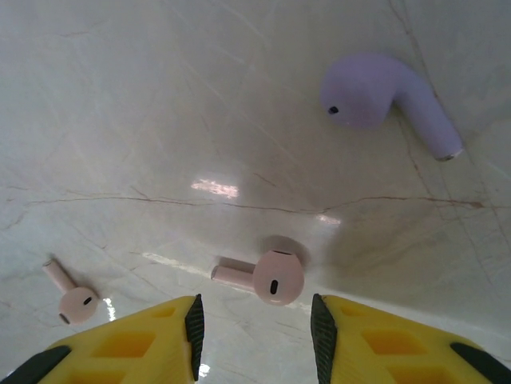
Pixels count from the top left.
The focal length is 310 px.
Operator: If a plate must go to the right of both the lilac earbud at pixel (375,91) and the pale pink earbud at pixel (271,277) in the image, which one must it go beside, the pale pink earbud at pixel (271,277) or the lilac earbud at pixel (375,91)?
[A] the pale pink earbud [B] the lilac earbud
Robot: [B] the lilac earbud
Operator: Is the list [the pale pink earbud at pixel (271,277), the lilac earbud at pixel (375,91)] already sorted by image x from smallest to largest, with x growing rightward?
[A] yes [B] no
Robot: [A] yes
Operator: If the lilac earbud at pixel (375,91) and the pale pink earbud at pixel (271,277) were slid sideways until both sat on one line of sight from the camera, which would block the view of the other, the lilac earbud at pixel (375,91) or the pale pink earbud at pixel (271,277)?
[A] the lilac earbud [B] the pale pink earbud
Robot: [A] the lilac earbud
